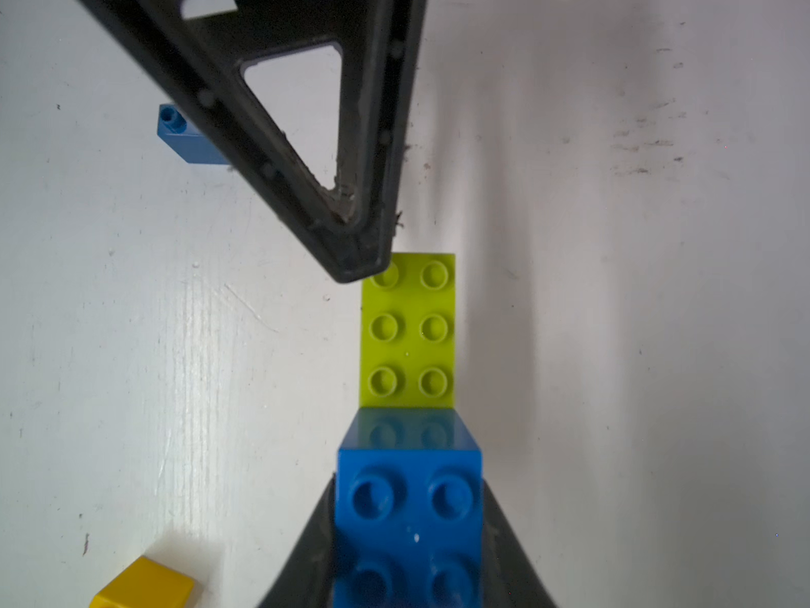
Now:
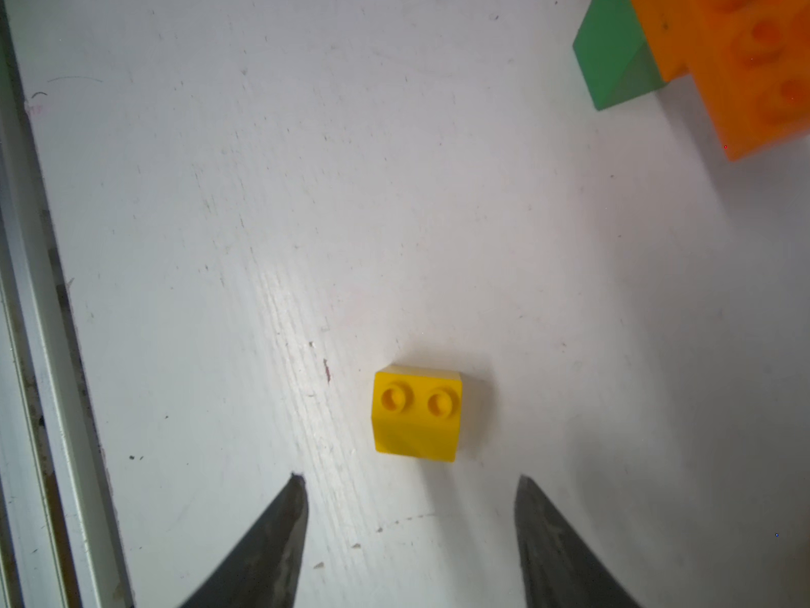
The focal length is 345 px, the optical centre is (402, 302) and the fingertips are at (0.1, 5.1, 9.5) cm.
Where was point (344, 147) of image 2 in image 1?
[171, 355]
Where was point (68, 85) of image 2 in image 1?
out of view
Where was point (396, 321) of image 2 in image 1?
[160, 519]
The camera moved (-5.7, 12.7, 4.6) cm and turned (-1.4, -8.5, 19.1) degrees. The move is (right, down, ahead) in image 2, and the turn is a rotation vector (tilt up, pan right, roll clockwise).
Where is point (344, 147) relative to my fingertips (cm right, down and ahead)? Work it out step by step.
In image 1: (171, 355)
Lens distortion: small
Without the rotation = (171, 355) rotated by (1.4, 8.5, -19.1) degrees = (264, 401)
Disparity in y = 401 − 147 = 254 px
Pixels from centre = 401 − 302 = 99 px
Depth = (focal length × move down − pixels from centre × move ahead) ÷ disparity = (345 × 12.7 − 99 × 4.6) ÷ 254 = (4381.5 − 455.4) ÷ 254 = 3926.1 ÷ 254 = 15.5 cm
Right of the camera ≈ -2.6 cm
Down from the camera ≈ -6.5 cm
From the fingertips = (right, down, depth) − fingertips = (-2.6, -6.5, 15.5) − (0.1, 5.1, 9.5) = (-2.7, -11.6, 6.0) cm
If I closed now, would that point be between the fingertips? no
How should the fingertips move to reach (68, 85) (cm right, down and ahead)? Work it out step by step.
In image 1: out of view, so can't triangulate
Depth by eye ≈ 18.4 cm
Right of the camera ≈ -18.0 cm
Down from the camera ≈ -10.8 cm
From the fingertips = (right, down, depth) − fingertips = (-18.0, -10.8, 18.4) − (0.1, 5.1, 9.5) = (-18.1, -15.9, 8.9) cm
If I closed now, would that point be between the fingertips? no
